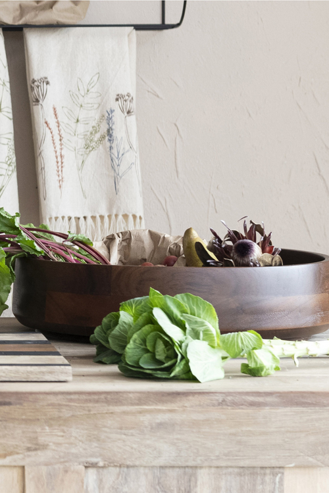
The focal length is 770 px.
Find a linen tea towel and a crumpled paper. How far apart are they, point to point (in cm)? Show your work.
Linen tea towel: pixel (85, 128), depth ≈ 131.3 cm
Crumpled paper: pixel (141, 247), depth ≈ 94.6 cm
Offset in the image plane ≈ 22.8 cm
Depth offset = 131.3 - 94.6 = 36.7 cm
Distance = sqrt(offset in the image plane^2 + depth offset^2) = sqrt(22.8^2 + 36.7^2) = 43.2 cm
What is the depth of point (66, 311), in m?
0.777
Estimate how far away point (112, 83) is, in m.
1.318
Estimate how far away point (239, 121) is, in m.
1.408
